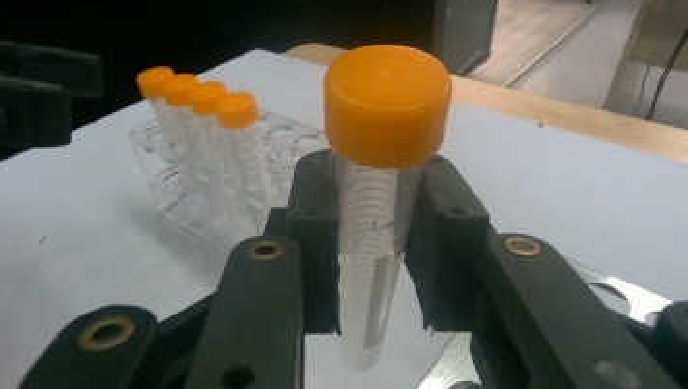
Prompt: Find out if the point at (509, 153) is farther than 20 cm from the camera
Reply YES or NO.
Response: YES.

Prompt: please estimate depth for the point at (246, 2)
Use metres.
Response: Approximately 1.016 m.

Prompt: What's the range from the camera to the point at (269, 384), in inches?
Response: Approximately 1.9 in.

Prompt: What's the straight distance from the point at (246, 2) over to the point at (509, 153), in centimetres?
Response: Approximately 86.5 cm.

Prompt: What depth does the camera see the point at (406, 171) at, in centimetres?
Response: Approximately 6.8 cm.

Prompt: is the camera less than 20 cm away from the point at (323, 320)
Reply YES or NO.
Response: YES.

